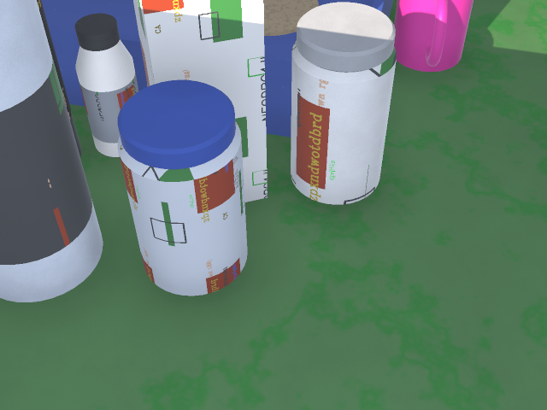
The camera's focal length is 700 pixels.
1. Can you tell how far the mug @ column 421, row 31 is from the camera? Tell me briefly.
Somewhere near 24.5 in.
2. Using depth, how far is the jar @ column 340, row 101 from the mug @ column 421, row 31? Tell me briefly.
I'd say 8.2 in.
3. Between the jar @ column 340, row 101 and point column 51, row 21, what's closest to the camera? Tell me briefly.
The jar @ column 340, row 101, by the look of it.
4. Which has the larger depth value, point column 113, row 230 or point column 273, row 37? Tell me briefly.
Point column 273, row 37 is further.
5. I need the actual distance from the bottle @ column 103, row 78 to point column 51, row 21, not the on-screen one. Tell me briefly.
Approximately 9.3 in.
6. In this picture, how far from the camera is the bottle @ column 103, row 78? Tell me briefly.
Roughly 20.3 in from the viewpoint.
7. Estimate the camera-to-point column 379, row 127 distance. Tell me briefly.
I'd estimate 19.1 in.
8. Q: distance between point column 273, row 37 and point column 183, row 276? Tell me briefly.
I get 12.7 in.
